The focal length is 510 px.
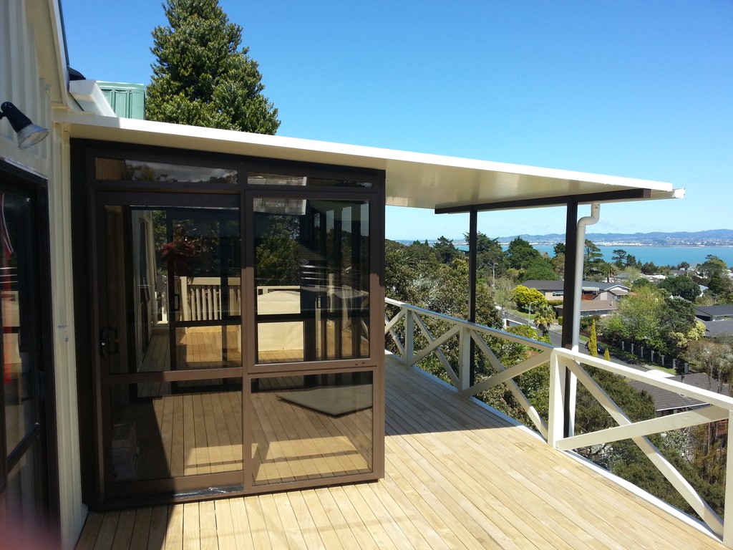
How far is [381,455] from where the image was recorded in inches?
137

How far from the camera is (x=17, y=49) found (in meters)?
1.83

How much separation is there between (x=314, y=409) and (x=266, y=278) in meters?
0.93

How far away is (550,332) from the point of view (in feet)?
169

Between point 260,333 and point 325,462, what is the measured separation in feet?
3.26

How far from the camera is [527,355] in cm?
2536

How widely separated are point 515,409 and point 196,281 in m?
18.0

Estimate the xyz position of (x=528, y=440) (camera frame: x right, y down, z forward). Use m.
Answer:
(1.36, 1.39, 4.29)

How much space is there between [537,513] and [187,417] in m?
2.20

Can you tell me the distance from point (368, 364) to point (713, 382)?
37198mm

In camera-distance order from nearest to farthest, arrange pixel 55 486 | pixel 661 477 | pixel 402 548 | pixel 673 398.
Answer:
pixel 55 486 < pixel 402 548 < pixel 661 477 < pixel 673 398

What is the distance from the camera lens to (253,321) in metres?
3.18

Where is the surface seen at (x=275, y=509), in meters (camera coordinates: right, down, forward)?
(-0.55, 1.41, 3.07)

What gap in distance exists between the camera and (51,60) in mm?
2178

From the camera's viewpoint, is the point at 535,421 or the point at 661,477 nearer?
the point at 535,421

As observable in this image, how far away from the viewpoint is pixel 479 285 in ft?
87.9

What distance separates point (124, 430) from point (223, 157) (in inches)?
67.9

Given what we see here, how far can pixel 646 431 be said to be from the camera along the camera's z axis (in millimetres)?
3277

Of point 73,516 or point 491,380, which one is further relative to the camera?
point 491,380

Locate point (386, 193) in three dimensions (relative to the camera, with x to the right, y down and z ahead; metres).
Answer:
(0.20, -0.81, 5.11)

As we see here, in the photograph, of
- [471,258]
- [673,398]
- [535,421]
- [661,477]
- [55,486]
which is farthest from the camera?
[673,398]

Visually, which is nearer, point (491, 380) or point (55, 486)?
point (55, 486)

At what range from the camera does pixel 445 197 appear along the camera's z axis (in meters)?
5.08
